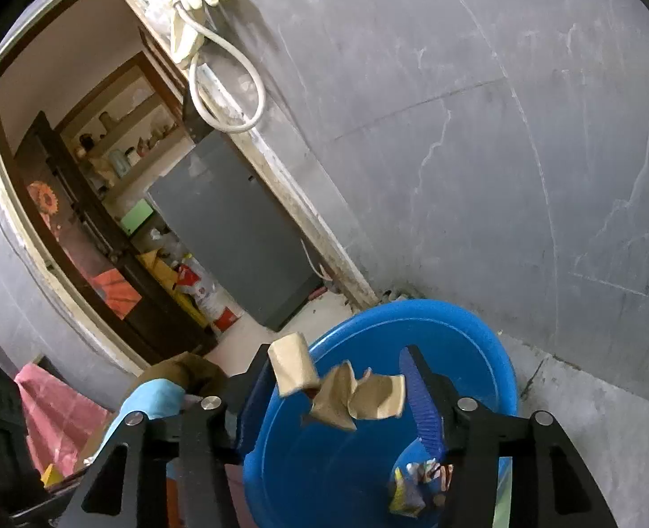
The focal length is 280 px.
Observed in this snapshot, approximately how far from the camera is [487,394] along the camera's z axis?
171 millimetres

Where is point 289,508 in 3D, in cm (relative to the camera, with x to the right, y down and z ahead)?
(-3.8, 23.7, 18.7)

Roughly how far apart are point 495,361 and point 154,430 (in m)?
0.208

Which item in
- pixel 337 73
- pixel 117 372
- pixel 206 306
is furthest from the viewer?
pixel 206 306

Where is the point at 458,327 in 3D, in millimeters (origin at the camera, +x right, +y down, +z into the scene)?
(120, 55, 220)

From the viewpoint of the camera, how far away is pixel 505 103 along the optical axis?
23.5cm

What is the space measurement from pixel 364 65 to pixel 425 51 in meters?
0.128

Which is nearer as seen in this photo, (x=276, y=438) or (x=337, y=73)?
(x=276, y=438)

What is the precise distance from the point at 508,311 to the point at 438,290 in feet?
0.776

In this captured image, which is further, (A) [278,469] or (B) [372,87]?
(B) [372,87]

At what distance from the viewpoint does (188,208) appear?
98.0 centimetres

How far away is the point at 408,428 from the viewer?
1.183 ft

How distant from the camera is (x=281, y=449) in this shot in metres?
0.258

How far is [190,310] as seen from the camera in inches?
61.98

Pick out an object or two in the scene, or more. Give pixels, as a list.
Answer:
- crumpled tan paper (342, 394)

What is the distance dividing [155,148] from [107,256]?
2.868 feet

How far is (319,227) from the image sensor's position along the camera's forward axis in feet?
2.693

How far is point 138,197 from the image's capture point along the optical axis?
162.2 centimetres
